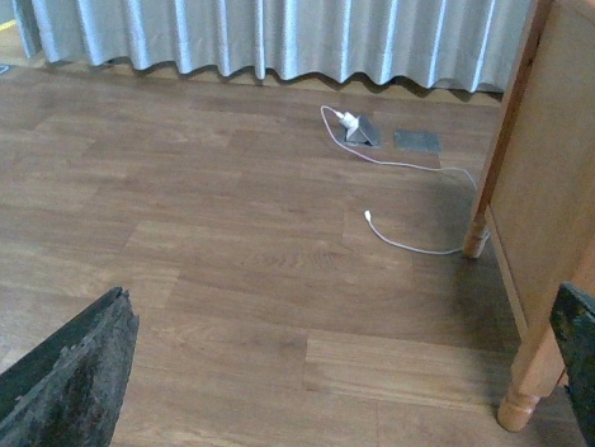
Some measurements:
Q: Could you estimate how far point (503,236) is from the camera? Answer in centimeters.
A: Depth: 81.5 centimeters.
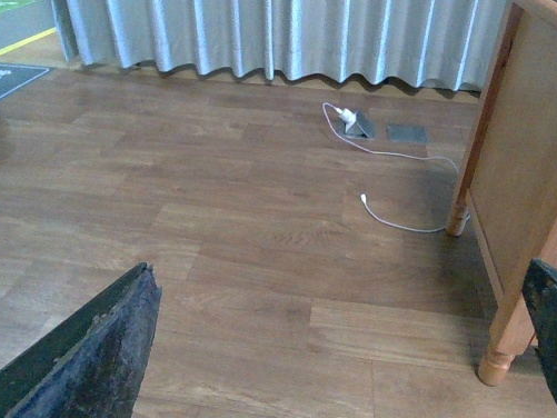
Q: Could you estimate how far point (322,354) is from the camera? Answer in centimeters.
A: Depth: 73.5 centimeters.
